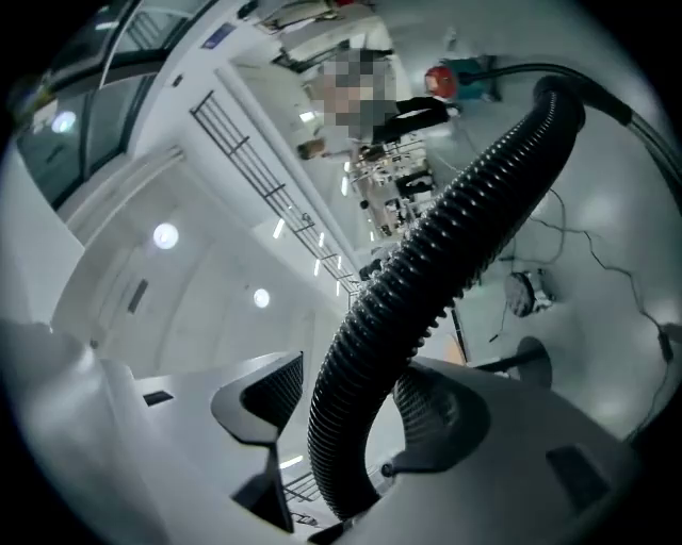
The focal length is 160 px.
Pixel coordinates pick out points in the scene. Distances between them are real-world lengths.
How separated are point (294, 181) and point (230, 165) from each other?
164.8cm

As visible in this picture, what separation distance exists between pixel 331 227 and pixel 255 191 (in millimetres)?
2175

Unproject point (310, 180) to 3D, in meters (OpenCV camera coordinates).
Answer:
(-0.742, -2.019, 3.147)

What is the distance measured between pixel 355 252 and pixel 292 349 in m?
4.37

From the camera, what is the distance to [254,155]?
2.69 meters

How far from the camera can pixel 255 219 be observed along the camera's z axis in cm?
422.1

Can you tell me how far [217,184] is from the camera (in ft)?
10.40

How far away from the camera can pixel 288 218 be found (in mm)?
4198

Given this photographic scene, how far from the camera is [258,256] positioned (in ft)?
16.90

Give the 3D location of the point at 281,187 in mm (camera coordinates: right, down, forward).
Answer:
(-1482, -2025, 3377)

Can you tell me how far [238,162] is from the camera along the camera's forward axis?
9.052ft

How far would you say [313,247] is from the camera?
520.4 centimetres

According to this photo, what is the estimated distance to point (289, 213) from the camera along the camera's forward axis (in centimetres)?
403.9

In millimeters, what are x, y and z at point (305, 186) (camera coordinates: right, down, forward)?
(-874, -1920, 3235)

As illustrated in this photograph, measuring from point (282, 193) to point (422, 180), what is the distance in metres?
3.14

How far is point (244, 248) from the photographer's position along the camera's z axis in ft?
15.60
